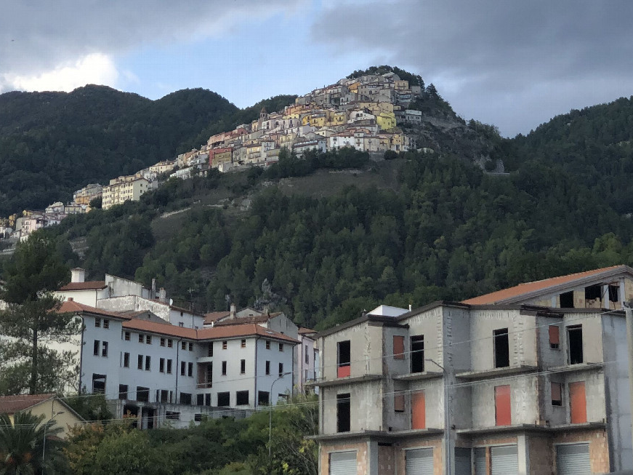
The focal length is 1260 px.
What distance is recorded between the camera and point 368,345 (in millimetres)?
59773

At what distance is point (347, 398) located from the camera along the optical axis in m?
60.4

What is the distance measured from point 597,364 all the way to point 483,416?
20.4 feet

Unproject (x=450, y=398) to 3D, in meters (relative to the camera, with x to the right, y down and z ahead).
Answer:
(5.99, 7.19, 56.14)

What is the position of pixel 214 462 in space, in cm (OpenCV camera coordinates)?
(-611, 1344, 7546)

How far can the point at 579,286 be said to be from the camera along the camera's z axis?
6015 cm

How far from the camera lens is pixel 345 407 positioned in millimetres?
60484

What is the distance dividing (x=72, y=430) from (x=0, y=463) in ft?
30.8

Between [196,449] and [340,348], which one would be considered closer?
[340,348]

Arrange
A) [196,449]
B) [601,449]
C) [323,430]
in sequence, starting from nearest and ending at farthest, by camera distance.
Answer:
[601,449] → [323,430] → [196,449]

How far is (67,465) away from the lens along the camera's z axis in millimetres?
62900

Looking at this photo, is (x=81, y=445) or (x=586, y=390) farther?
(x=81, y=445)

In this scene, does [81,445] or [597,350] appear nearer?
[597,350]

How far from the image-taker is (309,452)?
67085mm

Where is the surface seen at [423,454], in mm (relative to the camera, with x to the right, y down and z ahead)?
(4804, 9731, 56630)

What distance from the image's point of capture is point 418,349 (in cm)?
5863

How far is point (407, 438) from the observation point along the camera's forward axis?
5730 centimetres

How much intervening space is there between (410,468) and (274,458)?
40.0 feet

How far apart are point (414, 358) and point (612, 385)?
10625 millimetres

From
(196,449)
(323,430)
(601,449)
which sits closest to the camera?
(601,449)

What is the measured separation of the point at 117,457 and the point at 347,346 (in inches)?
538

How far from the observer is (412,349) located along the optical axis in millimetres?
59199

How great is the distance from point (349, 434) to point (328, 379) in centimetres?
418
